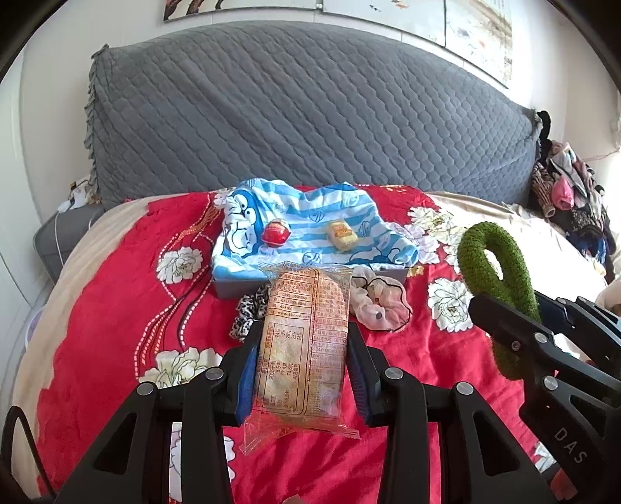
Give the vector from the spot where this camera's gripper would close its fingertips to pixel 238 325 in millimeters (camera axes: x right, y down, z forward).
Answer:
(-83, 39, 149)

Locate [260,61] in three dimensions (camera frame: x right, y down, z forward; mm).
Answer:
(-137, -598, 502)

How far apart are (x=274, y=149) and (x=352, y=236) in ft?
1.359

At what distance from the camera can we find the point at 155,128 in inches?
20.78

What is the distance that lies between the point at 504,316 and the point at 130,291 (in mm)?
449

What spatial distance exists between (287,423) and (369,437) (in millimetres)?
168

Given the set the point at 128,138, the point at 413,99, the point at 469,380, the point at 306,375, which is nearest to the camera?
the point at 306,375

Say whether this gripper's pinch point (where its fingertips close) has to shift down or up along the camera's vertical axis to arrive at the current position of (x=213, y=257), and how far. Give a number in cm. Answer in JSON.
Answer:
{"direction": "up", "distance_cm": 4.7}

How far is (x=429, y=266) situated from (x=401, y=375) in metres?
0.362

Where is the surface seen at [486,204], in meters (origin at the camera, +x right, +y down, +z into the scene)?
(0.715, -0.245, 0.732)

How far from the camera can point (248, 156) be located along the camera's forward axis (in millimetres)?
651

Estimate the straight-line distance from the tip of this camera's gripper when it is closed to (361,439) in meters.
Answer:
0.157

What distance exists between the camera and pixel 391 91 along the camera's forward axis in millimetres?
600

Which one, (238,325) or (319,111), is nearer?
(238,325)

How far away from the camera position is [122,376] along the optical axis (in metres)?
0.209

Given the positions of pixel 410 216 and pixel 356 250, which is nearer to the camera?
pixel 356 250

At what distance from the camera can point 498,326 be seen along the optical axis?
87 millimetres

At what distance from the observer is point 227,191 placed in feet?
2.009

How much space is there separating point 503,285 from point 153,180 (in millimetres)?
830

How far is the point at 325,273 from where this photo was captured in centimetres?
12.6

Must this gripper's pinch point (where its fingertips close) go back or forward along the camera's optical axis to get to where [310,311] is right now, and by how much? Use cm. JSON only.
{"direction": "back", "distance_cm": 2.0}

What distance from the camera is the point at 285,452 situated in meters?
0.184

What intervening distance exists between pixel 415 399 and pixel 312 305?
0.064 metres

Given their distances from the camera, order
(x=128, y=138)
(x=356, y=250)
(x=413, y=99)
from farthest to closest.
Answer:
(x=413, y=99)
(x=128, y=138)
(x=356, y=250)

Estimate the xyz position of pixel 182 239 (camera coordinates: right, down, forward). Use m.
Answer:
(-0.244, -0.052, 0.424)

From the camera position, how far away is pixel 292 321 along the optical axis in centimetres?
10.5

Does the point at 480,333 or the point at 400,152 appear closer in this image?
the point at 480,333
